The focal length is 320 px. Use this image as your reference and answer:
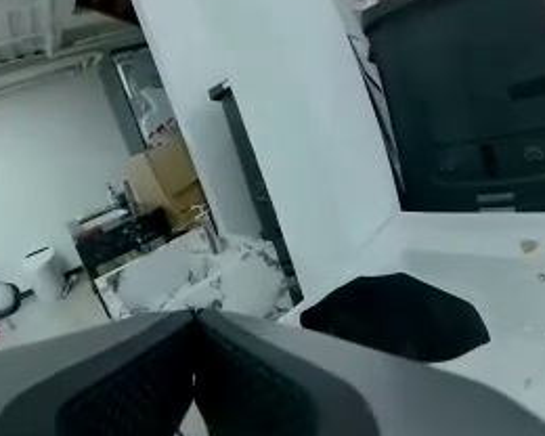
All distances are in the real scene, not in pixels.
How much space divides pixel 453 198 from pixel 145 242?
1403 mm

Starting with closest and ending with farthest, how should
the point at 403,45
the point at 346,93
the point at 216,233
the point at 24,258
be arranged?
the point at 346,93 → the point at 403,45 → the point at 216,233 → the point at 24,258

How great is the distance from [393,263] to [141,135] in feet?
6.835

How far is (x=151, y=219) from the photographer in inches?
64.64

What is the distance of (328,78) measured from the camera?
0.675 m

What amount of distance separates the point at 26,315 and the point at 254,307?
3.268 meters

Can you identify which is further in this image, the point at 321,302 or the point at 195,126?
the point at 195,126

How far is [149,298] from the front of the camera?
1.123m

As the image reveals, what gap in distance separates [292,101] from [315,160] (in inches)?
5.27

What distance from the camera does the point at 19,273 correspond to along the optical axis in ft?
9.988

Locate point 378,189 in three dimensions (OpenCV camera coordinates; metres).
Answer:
(0.266, -0.066, 0.804)

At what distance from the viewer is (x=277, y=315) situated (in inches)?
37.87

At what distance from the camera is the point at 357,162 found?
0.744 m

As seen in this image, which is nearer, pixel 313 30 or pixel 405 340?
pixel 405 340

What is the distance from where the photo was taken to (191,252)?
116.9 cm

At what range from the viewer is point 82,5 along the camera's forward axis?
2149 millimetres

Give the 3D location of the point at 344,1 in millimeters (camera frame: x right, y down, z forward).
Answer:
(552, -1426, 1868)

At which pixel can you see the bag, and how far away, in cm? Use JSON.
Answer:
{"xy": [401, 317], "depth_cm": 49.4}
